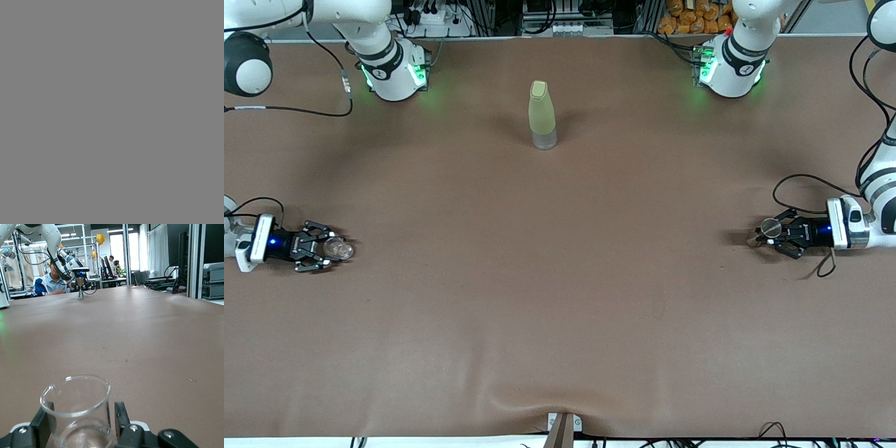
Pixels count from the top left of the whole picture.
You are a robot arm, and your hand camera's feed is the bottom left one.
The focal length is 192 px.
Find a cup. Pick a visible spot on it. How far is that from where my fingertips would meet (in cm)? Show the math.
Where the fingertips would meet: at (83, 409), depth ≈ 16.4 cm
Cup: at (77, 413), depth ≈ 11.9 cm
Forward = object depth − fingertip depth = 11.9 − 16.4 = -4.5 cm
Right of the fingertips ≈ -0.1 cm
Down from the fingertips ≈ -1.4 cm
Straight-line distance = √(forward² + right² + down²) = √((-4.5)² + (-0.1)² + (-1.4)²) = 4.7 cm
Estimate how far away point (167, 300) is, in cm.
80.5
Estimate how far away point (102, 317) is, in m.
0.638
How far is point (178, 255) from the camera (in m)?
1.208
